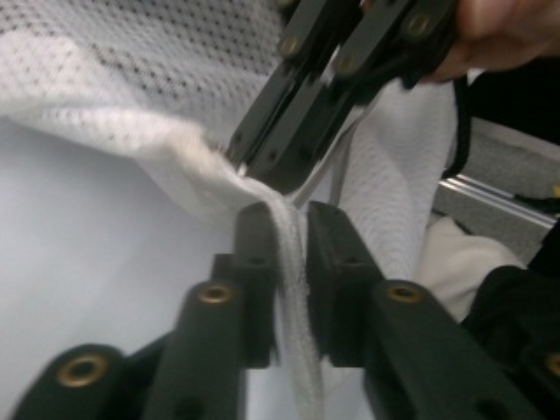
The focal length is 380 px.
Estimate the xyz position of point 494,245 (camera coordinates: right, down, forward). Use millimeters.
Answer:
(191, 32, 352)

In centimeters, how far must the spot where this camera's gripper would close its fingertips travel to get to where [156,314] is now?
8.1

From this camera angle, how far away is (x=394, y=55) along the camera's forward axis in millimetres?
125

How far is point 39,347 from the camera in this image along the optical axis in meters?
0.141

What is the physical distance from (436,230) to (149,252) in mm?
268

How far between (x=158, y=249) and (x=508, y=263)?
0.307 m

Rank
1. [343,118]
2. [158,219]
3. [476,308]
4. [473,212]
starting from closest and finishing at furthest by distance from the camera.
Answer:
[343,118] < [158,219] < [476,308] < [473,212]

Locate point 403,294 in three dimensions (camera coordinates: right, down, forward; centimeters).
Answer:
(2.1, 1.5, 6.7)

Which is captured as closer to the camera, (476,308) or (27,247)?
(27,247)

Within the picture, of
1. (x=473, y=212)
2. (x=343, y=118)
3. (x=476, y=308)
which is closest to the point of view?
(x=343, y=118)

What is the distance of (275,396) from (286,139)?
0.331 ft

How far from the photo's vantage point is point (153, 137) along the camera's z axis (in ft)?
0.376

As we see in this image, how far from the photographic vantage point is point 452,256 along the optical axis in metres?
0.334

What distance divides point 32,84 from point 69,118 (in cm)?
1.9

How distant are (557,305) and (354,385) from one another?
0.700 ft

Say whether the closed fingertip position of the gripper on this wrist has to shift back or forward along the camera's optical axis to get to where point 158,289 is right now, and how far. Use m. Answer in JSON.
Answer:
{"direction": "forward", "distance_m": 0.052}

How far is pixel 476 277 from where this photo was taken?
1.057 ft

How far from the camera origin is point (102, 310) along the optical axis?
15.5 cm

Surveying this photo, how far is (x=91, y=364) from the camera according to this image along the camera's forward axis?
0.165ft

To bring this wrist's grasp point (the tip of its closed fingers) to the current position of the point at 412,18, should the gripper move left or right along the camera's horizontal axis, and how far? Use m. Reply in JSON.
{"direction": "right", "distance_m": 0.039}

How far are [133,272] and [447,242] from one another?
10.83 inches

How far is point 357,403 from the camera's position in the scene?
0.494 ft

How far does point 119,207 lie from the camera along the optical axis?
7.38 inches

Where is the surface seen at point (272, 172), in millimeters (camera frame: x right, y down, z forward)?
(-2, -11, 108)

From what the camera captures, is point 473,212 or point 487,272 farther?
point 473,212

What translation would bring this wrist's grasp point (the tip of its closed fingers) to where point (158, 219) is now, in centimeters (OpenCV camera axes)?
(-6.3, -0.2, 7.4)

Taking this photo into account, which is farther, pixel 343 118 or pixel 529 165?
pixel 529 165
